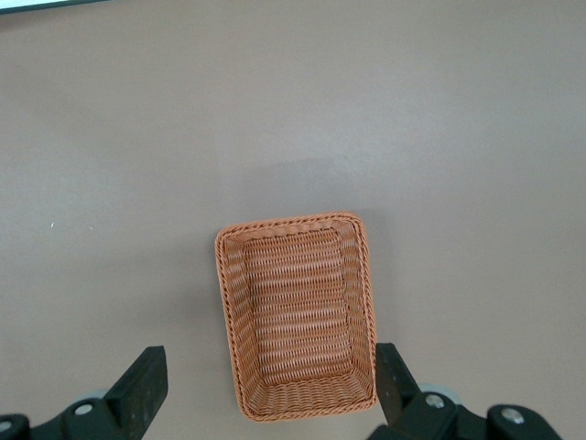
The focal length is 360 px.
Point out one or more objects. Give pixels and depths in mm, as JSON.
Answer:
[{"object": "basket", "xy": [298, 311], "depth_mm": 641}]

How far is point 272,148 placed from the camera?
61.4 centimetres

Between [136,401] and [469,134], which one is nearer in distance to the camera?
[136,401]

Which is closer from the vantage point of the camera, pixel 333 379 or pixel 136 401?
pixel 136 401

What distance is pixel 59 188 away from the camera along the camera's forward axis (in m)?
0.627

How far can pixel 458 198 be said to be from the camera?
0.617 meters

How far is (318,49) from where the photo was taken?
0.596 m

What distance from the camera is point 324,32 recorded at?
59.2 cm

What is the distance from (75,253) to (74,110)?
25.3 cm

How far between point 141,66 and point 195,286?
15.52 inches

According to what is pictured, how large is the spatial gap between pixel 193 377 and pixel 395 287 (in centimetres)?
40.8

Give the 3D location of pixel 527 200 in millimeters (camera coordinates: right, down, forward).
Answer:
(406, -37, 614)

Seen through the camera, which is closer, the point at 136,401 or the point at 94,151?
the point at 136,401

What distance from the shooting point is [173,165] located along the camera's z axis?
2.034 ft

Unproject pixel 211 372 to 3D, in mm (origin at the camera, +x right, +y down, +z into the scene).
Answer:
(-155, 281, 656)

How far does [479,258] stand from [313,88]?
1.365ft

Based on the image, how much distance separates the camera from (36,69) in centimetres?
60.7

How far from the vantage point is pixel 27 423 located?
102 millimetres
